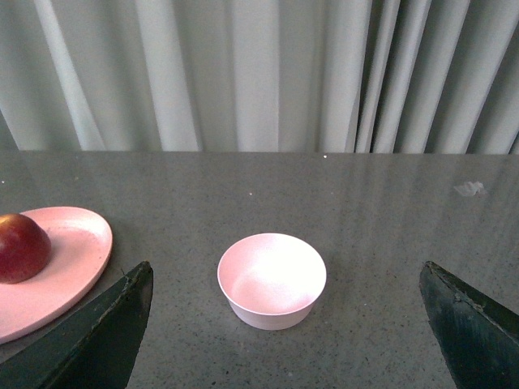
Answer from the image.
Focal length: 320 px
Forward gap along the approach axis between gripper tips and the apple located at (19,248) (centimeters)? about 22.2 cm
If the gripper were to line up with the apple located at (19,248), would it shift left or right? left
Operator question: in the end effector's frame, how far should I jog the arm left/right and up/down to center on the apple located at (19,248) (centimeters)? left by 29.3 cm, down by 17.2 cm
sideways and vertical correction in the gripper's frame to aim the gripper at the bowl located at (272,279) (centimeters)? right by 0.7 cm, down by 22.3 cm
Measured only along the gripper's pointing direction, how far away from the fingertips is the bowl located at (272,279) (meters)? about 0.227 m
